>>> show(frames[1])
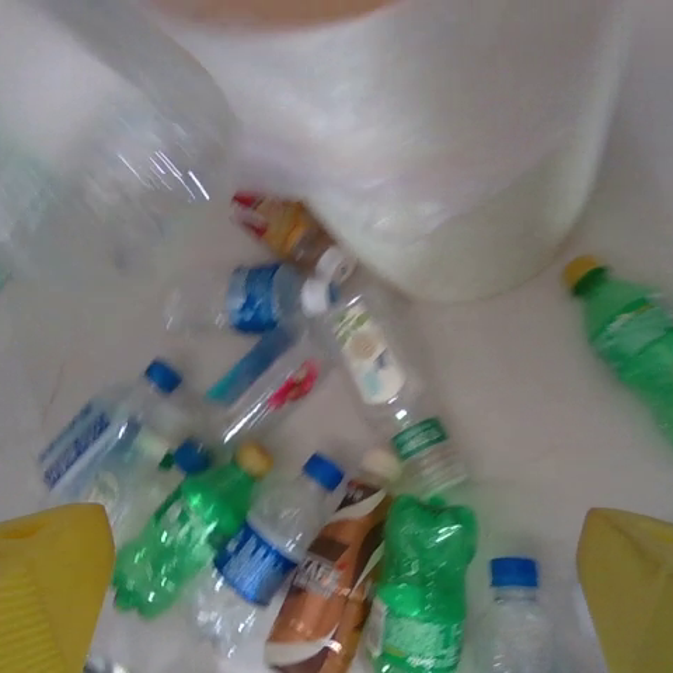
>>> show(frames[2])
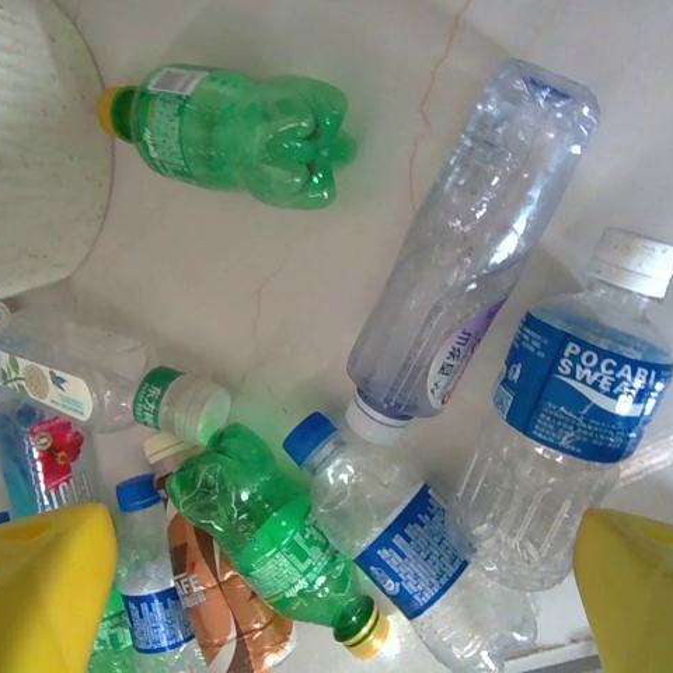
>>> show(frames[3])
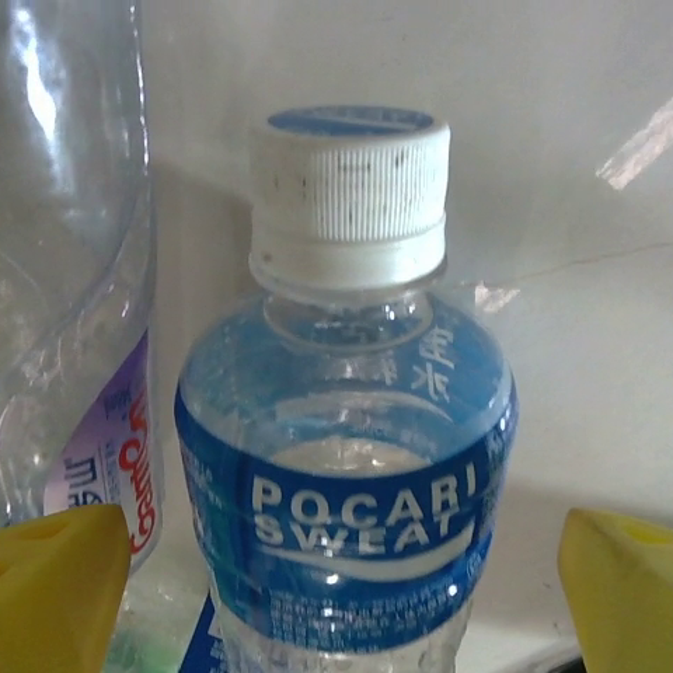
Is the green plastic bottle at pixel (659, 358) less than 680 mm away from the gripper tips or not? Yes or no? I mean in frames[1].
yes

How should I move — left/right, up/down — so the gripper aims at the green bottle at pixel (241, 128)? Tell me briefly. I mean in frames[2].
48 mm to the left and 44 mm up, roughly.

